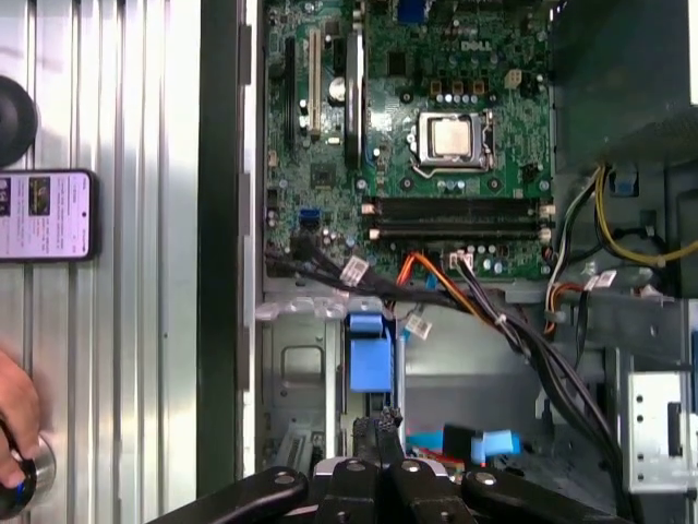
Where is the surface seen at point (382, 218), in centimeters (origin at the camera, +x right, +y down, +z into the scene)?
(2.7, -3.9, 35.4)

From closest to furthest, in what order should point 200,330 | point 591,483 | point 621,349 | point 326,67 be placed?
point 200,330
point 621,349
point 591,483
point 326,67

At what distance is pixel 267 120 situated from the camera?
36.8 cm

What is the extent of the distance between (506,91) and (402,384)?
278 mm

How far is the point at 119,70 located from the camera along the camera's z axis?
38.6 cm

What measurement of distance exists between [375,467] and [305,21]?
37.3cm

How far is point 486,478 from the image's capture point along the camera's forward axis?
11.0 centimetres

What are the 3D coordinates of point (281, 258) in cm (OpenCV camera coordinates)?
(-5.2, -0.7, 33.1)

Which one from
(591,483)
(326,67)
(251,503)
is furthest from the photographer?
(326,67)

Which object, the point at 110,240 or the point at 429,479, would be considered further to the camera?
the point at 110,240

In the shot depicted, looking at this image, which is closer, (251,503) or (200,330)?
(251,503)

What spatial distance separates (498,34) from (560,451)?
0.36m

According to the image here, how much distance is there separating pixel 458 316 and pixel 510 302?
0.05 metres

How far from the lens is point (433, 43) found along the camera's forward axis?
1.221ft

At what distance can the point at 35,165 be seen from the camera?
1.253ft

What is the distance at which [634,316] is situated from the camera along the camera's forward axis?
264mm

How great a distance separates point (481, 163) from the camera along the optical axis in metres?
0.37

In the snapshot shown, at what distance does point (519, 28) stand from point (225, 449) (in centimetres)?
39.8

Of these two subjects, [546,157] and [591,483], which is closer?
[591,483]

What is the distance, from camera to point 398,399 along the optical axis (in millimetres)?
233

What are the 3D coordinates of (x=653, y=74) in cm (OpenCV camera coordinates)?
(18.4, -11.6, 25.7)

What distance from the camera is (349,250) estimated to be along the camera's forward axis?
14.33 inches

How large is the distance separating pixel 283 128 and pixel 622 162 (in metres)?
0.28
